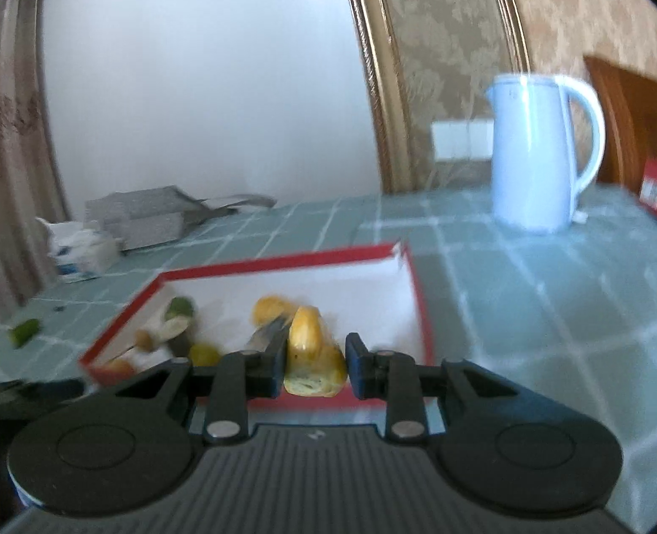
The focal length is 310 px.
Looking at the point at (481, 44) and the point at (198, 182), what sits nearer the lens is the point at (481, 44).
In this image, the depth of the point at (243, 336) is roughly 29.2 cm.
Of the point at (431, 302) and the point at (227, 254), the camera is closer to the point at (431, 302).
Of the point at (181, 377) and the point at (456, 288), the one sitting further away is the point at (456, 288).
